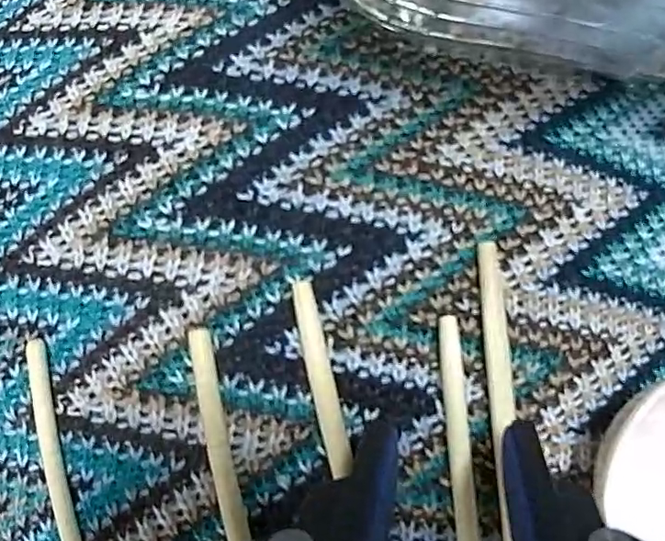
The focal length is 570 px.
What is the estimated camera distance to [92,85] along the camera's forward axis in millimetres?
146

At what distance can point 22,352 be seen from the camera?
0.130m

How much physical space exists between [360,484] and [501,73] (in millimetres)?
126

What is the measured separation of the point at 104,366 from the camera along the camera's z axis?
5.16 inches

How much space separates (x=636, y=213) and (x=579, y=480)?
0.270ft

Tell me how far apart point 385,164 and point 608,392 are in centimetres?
8.8

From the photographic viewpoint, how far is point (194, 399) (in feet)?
0.431

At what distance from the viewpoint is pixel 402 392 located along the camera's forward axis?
13.5 cm

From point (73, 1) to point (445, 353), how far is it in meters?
0.156

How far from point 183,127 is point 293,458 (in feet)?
0.294

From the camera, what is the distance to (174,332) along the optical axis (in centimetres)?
13.4

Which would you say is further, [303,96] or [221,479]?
[303,96]

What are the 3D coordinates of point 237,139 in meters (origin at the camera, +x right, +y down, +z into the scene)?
(-0.026, -0.034, 0.146)

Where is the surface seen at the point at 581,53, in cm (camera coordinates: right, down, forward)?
(7.3, -6.7, 15.0)

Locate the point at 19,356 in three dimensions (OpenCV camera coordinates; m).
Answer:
(-0.082, 0.021, 0.129)

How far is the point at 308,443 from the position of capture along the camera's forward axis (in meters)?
0.131

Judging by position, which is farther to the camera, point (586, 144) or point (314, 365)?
point (586, 144)

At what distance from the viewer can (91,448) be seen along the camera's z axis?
0.127 meters

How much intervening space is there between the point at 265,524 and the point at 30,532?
6.4cm

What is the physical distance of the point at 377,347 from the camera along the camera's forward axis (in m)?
0.137

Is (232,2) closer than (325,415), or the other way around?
(325,415)
